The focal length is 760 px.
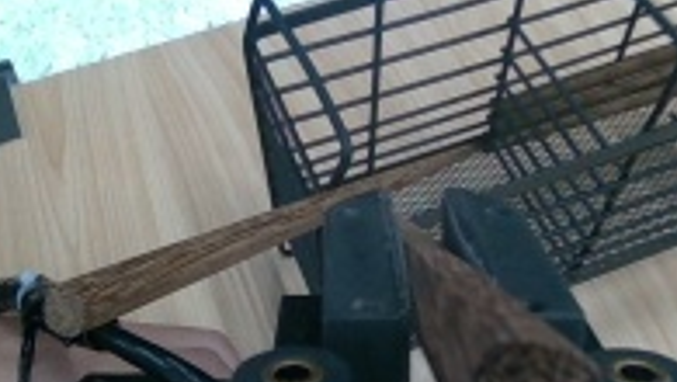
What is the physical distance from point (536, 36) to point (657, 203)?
0.12 m

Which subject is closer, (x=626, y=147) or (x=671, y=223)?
(x=626, y=147)

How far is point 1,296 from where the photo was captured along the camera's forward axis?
253 millimetres

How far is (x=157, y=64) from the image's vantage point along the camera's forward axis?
40.9cm

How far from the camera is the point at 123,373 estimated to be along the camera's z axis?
0.21 meters

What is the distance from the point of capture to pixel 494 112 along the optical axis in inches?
12.45

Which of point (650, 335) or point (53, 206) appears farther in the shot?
point (53, 206)

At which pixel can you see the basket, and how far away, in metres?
(588,78), 0.288 metres

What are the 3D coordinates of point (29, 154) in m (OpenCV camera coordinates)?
(-0.153, -0.018, 0.376)

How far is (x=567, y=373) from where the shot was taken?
0.07m

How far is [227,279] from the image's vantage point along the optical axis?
0.33 meters

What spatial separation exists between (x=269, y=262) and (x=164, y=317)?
0.166ft

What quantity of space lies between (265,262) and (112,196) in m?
0.08

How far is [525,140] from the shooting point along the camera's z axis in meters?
0.32

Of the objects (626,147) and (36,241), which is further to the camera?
(36,241)

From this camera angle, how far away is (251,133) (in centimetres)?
37.9

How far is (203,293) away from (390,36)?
0.18 metres

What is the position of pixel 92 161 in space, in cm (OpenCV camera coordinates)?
(-12.1, -1.4, 37.2)
